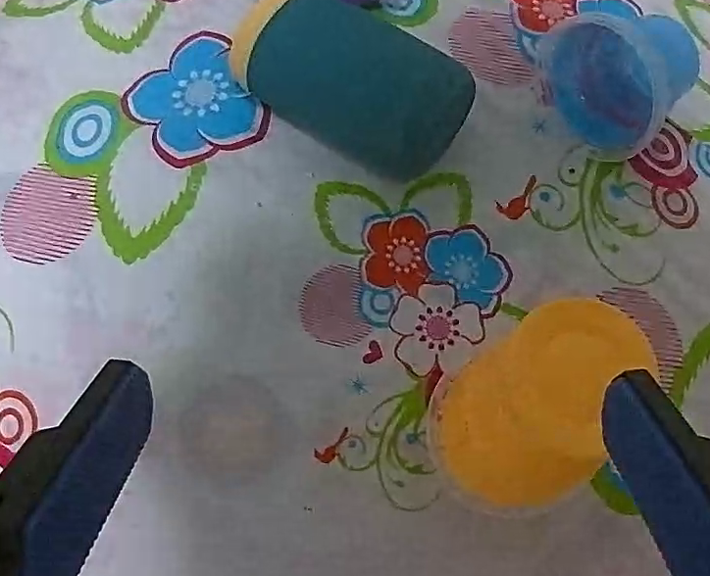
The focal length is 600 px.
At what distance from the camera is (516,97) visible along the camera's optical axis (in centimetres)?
31.9

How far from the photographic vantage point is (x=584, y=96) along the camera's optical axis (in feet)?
1.008

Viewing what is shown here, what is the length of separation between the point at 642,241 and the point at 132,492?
0.269 m

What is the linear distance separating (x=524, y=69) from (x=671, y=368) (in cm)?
19.0

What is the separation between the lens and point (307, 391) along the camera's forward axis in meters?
0.252

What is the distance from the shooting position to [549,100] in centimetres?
31.9

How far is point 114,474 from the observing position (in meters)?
0.099

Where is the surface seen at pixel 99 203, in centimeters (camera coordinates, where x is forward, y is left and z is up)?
(28.4, 13.0, 4.0)

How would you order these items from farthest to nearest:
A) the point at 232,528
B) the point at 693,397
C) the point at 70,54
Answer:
the point at 70,54 > the point at 693,397 > the point at 232,528

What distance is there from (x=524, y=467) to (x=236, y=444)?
0.384 ft

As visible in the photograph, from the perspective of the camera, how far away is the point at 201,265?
273 millimetres

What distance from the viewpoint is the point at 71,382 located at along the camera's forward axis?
9.75 inches

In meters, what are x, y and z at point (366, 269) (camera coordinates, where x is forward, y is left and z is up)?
(0.274, -0.005, 0.008)

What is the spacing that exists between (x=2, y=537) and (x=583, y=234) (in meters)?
0.278

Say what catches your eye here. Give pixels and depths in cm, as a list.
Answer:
- orange cup [549,413]: 17.1 cm
- teal cup [358,79]: 25.6 cm

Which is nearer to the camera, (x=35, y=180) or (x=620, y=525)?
(x=620, y=525)

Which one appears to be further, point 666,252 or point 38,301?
point 666,252

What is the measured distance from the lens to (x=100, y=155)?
11.60 inches
